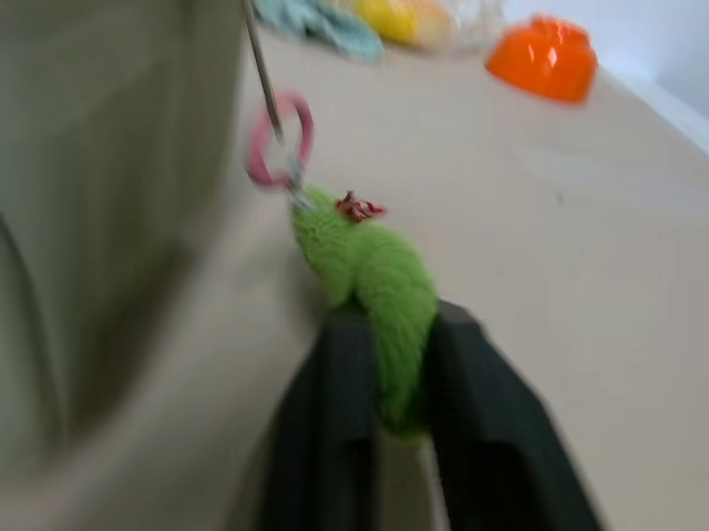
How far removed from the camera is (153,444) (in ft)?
0.31

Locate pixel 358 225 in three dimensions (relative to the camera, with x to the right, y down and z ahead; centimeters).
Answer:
(0.2, -1.0, 10.8)

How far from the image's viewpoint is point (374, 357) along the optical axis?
2.83 inches

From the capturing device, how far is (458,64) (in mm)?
431

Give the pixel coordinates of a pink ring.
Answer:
(279, 138)

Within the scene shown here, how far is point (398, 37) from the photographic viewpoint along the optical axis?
401 millimetres

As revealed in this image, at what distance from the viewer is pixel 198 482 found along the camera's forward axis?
9.2 cm

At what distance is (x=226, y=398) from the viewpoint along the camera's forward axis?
4.22 inches

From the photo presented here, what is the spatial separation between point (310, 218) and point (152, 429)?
63 millimetres

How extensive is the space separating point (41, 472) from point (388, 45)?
0.43 meters

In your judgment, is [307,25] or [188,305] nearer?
[188,305]

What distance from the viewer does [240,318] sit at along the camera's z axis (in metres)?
0.13

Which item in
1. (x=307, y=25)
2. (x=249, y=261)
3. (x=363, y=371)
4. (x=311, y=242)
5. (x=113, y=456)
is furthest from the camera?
(x=307, y=25)

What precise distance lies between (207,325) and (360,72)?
276 mm

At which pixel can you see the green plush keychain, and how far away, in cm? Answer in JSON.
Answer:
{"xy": [371, 277], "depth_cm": 9.0}

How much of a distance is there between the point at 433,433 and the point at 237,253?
9.5cm

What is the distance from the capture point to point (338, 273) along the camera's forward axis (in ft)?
0.33

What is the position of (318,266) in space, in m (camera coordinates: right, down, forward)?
(-0.008, 0.000, 0.109)

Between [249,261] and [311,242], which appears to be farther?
[249,261]
